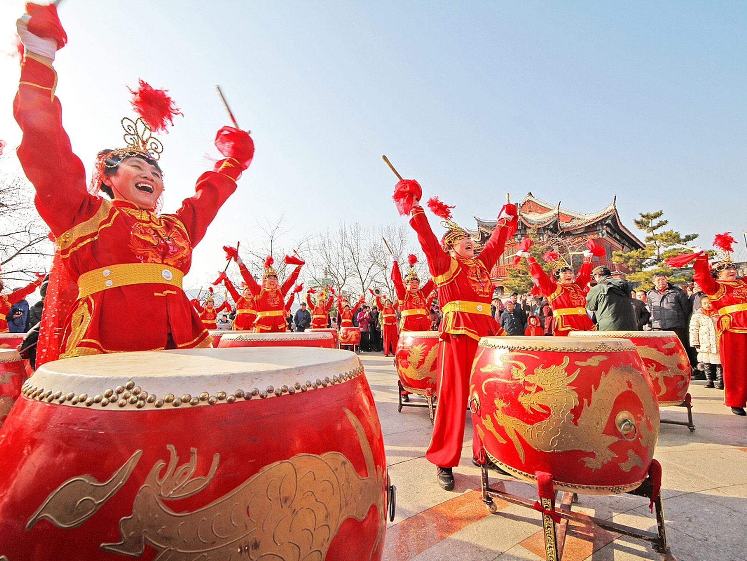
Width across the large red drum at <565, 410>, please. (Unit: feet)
2.6 feet
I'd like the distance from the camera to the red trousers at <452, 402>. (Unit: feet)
8.4 feet
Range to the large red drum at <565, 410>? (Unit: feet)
5.8 feet
